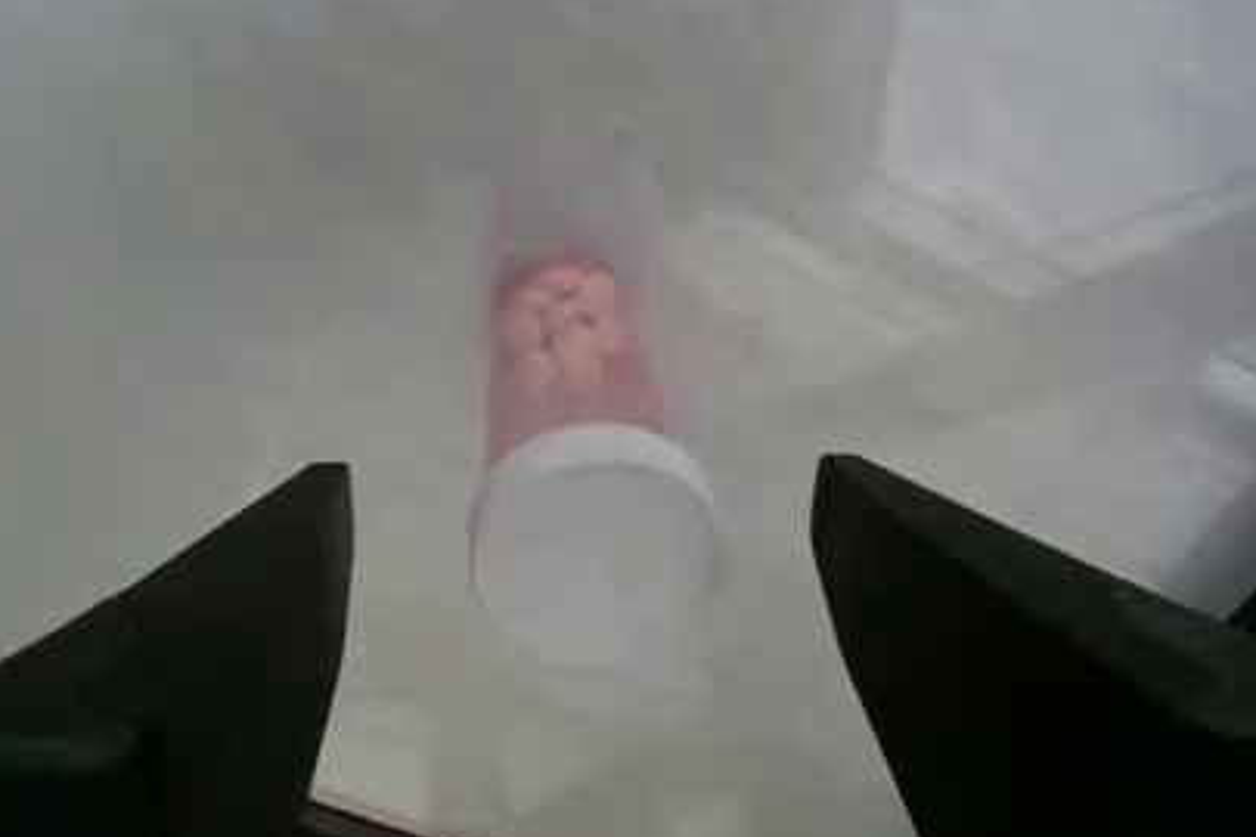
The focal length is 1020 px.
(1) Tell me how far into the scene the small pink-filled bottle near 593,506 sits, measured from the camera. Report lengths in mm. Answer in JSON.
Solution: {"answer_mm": 107}
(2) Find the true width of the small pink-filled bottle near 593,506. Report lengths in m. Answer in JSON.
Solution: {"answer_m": 0.021}
